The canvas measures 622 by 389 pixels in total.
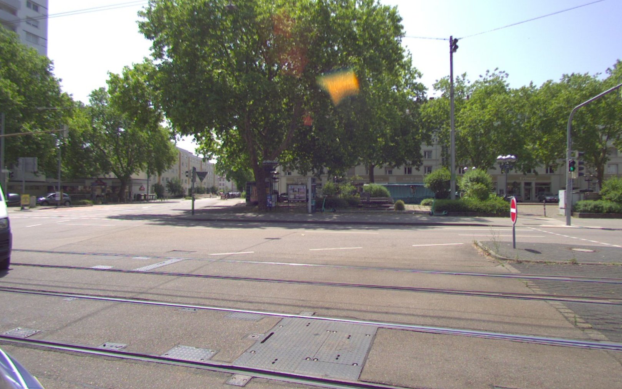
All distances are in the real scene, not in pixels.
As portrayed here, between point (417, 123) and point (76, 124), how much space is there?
46622 mm

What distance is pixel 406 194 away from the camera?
45.2 metres

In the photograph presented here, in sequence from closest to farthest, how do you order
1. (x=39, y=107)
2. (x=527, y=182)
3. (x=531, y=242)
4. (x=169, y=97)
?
1. (x=531, y=242)
2. (x=169, y=97)
3. (x=39, y=107)
4. (x=527, y=182)

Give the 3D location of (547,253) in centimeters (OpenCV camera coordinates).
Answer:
(533, 128, 855)

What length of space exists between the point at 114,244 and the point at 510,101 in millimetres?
46835

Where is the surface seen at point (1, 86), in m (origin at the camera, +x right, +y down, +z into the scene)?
(-30.91, -10.47, 38.92)

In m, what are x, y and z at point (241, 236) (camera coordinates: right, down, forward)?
(-2.31, 1.37, 12.92)

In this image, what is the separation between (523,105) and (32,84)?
2446 inches

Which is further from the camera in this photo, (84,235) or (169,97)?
(169,97)

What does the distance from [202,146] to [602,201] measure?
140 feet

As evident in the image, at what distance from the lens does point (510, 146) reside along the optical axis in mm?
47278

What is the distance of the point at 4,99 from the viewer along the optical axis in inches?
1577

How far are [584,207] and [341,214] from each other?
47.2 ft

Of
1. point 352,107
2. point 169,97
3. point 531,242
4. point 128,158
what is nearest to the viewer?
point 531,242

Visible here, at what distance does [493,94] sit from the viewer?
45704mm

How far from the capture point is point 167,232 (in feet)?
48.3

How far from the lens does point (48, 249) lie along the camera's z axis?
1008 cm

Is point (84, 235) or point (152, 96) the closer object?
point (84, 235)

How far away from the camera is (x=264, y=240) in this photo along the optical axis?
12.0 m

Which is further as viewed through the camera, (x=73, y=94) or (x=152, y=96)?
(x=73, y=94)

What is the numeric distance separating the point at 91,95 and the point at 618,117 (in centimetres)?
7875

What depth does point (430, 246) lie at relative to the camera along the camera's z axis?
33.8 feet

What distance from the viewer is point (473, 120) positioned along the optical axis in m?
48.0
